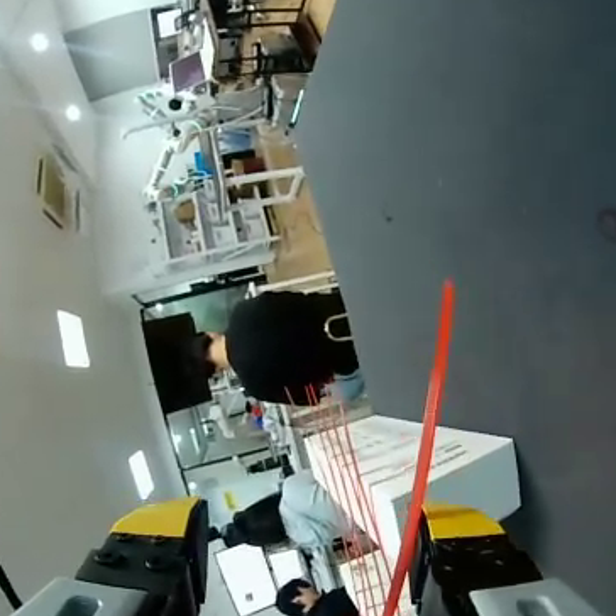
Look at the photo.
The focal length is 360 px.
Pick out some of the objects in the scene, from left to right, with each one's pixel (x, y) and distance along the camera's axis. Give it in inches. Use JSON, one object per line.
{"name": "black monitor", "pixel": [168, 339], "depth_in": 85.9}
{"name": "black monitor", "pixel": [187, 73], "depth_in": 64.8}
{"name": "black chair", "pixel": [263, 65], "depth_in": 68.3}
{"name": "white box", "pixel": [473, 469], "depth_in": 8.7}

